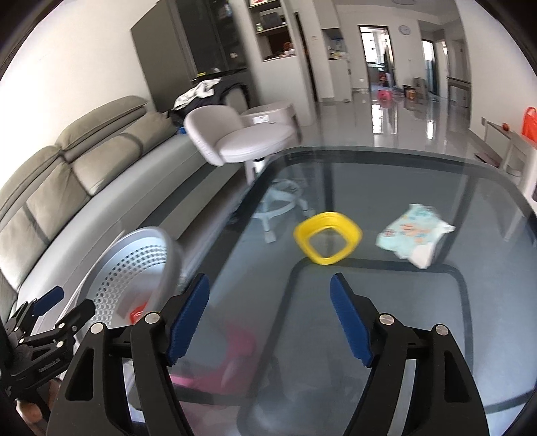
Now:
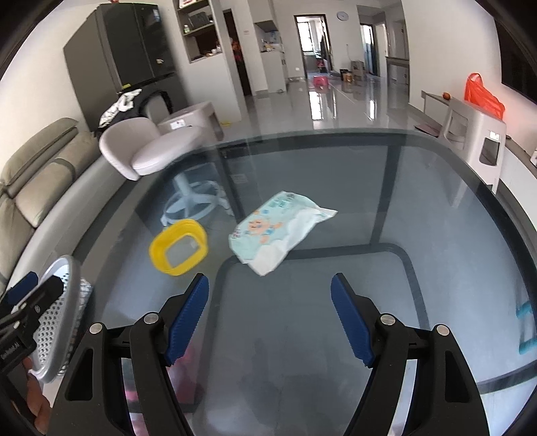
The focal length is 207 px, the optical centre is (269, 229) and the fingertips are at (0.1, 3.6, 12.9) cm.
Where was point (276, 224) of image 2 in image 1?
[425, 230]
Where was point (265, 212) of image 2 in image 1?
[412, 219]
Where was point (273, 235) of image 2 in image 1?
[425, 238]
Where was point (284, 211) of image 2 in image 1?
[427, 220]
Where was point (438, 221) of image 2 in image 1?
[491, 251]
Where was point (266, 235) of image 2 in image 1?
[419, 237]
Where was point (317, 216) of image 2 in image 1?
[443, 228]
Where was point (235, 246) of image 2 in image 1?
[388, 243]
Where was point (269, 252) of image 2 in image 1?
[423, 251]
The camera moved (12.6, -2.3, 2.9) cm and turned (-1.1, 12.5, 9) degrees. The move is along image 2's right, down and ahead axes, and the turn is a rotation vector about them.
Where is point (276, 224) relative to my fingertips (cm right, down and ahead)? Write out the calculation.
Match in image 1: (425, 230)
Lens distortion: too large to triangulate
Depth ~ 19.4 cm
Right of the camera = (x - centre x) * depth / focal length = (276 - 269) * 19.4 / 207 = 0.7 cm
Down from the camera = (y - centre y) * depth / focal length = (224 - 229) * 19.4 / 207 = -0.5 cm
From the fingertips = (right, down, depth) - fingertips = (0.7, -0.5, 19.4) - (0.1, 3.6, 12.9) = (0.6, -4.1, 6.5) cm
Between the fingers? no
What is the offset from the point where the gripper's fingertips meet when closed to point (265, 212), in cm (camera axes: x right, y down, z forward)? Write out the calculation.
Match in image 1: (412, 219)
Lens distortion: too large to triangulate
Depth ~ 21.1 cm
Right of the camera = (x - centre x) * depth / focal length = (265 - 269) * 21.1 / 207 = -0.4 cm
Down from the camera = (y - centre y) * depth / focal length = (212 - 229) * 21.1 / 207 = -1.7 cm
From the fingertips = (right, down, depth) - fingertips = (-0.4, -1.7, 21.1) - (0.1, 3.6, 12.9) = (-0.5, -5.3, 8.2) cm
Between the fingers? no
